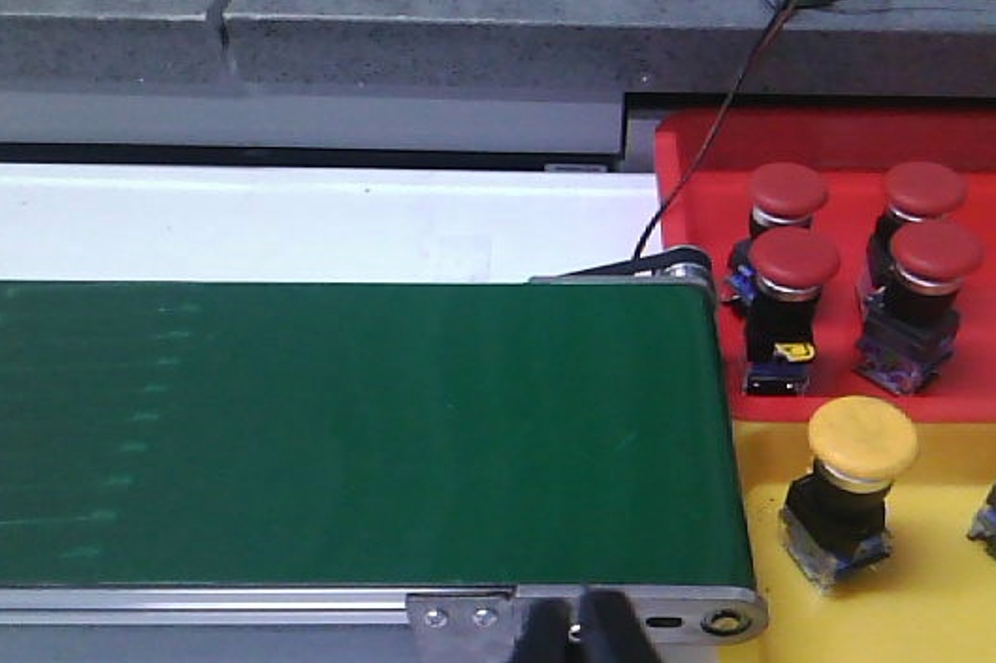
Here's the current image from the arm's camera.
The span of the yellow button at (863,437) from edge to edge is 36 millimetres.
